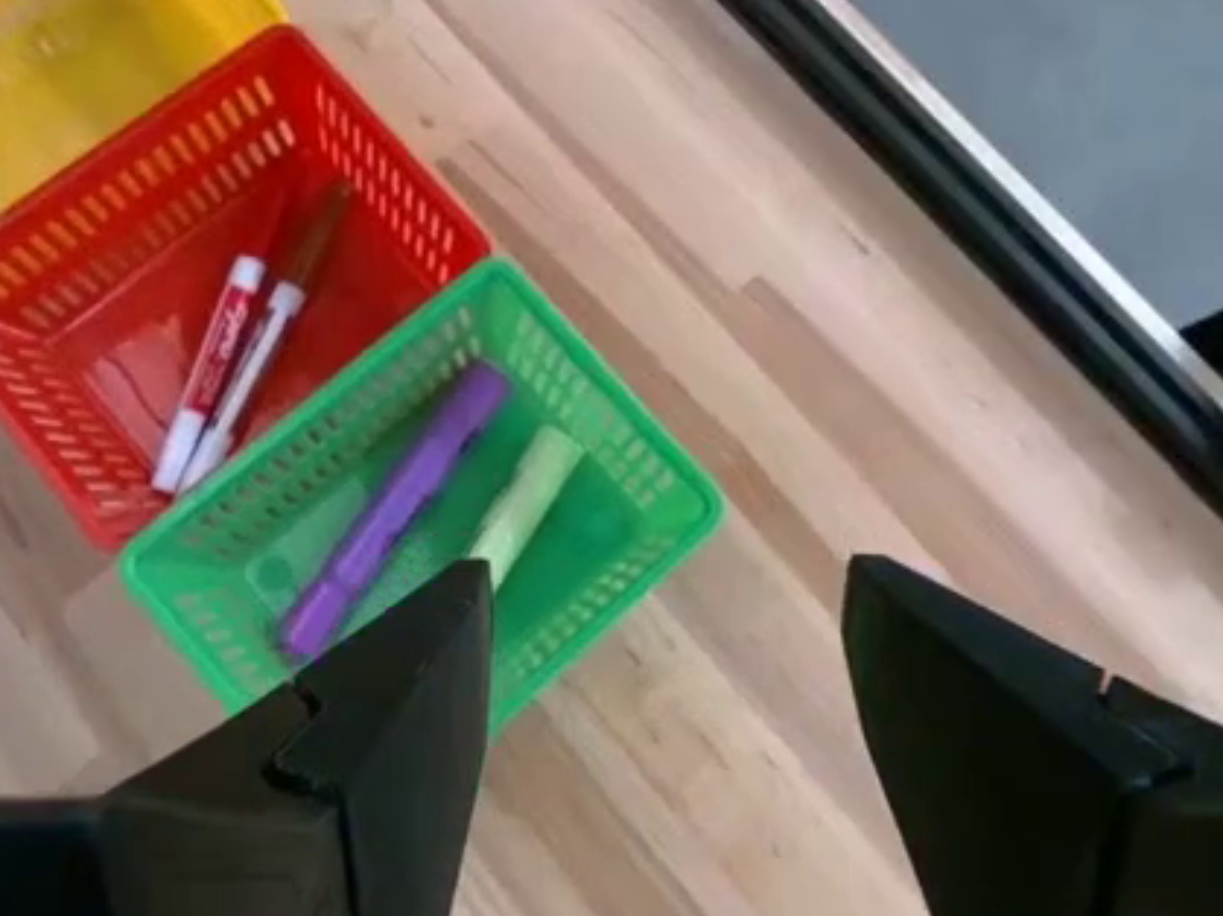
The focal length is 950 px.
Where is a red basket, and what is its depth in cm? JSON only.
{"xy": [62, 304], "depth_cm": 33.7}
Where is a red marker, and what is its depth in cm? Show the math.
Position in the image: (232, 316)
Edges: (163, 491), (256, 259)
Size in pixels = sqrt((256 - 163)^2 + (491 - 259)^2) = 250 px
Real size: about 9.0 cm
Depth = focal length * real size / size in pixels = 950 * 9.0 / 250 = 34.2 cm
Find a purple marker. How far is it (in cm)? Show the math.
Position in the image: (322, 608)
Edges: (290, 654), (493, 369)
Size in pixels = sqrt((493 - 290)^2 + (654 - 369)^2) = 350 px
Real size: about 11.9 cm
Depth = focal length * real size / size in pixels = 950 * 11.9 / 350 = 32.3 cm
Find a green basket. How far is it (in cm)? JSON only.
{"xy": [226, 558], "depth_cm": 31.9}
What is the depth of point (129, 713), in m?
0.323
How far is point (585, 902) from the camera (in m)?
0.318
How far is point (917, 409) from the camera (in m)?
0.362
